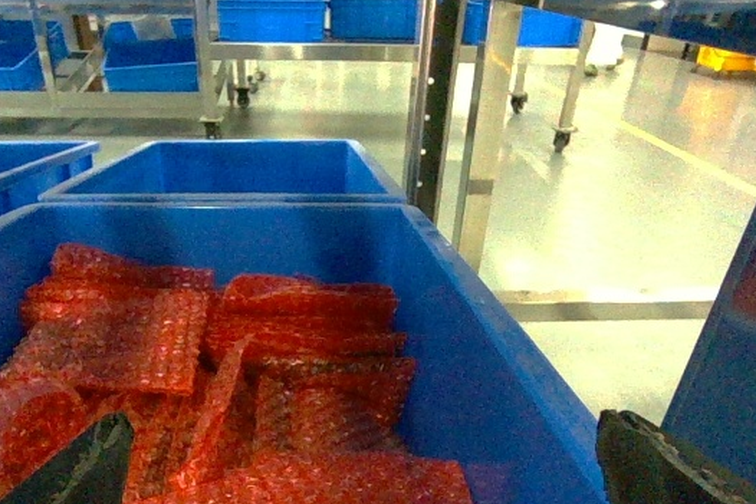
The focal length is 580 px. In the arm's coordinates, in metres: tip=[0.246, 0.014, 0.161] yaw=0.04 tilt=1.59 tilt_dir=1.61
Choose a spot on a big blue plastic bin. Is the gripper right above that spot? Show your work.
Big blue plastic bin: pixel (498, 381)
Going straight down, the gripper lands: below the image
Offset right in the image ≈ 0.072 m
Offset up in the image ≈ 0.128 m
Image right, in the arm's axes = (cos(yaw), sin(yaw)) = (cos(0.04), sin(0.04)) = (0.999, 0.040)
Image up, in the arm's axes = (-sin(yaw), cos(yaw)) = (-0.040, 0.999)
Move = offset right × image right + offset up × image up = 0.072 × (0.999, 0.040) + 0.128 × (-0.040, 0.999) = (0.067, 0.131) m
New position = tip + move = (0.246, 0.014) + (0.067, 0.131) = (0.313, 0.145) m
Distance to move = √(0.067² + 0.131²) = 0.147 m
Lined up (within 0.02 m)? 0.147 ≥ 0.02, so no
